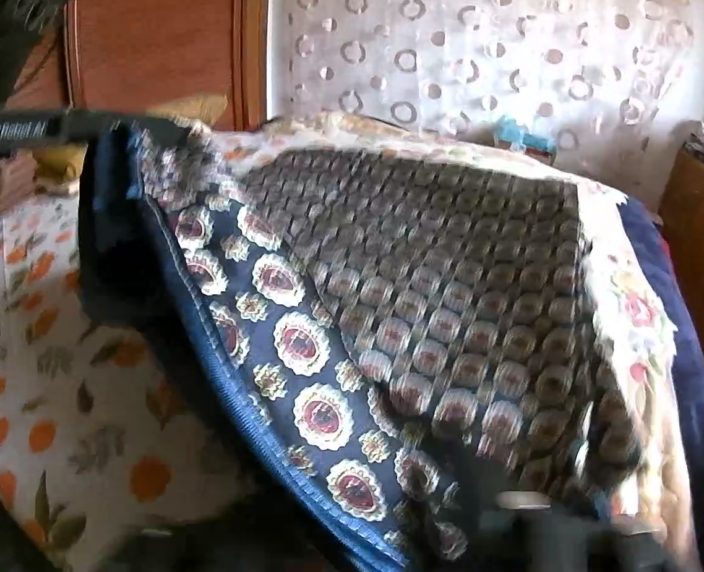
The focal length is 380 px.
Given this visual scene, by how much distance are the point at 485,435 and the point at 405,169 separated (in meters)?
0.25

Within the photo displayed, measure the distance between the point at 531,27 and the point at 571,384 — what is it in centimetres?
209.1

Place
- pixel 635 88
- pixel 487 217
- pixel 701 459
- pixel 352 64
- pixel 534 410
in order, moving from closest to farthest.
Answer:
pixel 534 410, pixel 487 217, pixel 701 459, pixel 635 88, pixel 352 64

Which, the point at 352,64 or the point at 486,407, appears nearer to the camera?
the point at 486,407

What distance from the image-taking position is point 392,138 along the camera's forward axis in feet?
4.45

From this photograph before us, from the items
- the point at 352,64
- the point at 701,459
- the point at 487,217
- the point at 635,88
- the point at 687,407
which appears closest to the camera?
the point at 487,217

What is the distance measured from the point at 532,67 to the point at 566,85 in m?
0.20

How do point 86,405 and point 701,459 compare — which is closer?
point 86,405

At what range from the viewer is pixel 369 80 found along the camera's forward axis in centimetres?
200.7

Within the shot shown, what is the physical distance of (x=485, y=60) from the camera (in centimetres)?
170.2

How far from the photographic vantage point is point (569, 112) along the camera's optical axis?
1654 millimetres

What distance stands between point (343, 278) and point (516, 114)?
6.633 feet

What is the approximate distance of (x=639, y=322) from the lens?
2.053ft

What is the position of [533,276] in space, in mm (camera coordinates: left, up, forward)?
(-102, 8, 202)

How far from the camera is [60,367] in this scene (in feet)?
0.57

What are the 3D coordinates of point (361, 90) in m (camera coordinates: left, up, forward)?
(-0.030, 1.145, 2.060)

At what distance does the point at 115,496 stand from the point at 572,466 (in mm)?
178

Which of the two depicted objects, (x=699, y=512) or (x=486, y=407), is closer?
(x=486, y=407)

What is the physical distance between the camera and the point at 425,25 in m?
1.70

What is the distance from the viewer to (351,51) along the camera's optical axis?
194.1cm

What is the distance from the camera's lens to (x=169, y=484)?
0.13m

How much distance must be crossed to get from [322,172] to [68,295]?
0.23m

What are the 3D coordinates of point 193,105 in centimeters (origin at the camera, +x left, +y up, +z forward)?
(24.7, 28.2, 51.5)
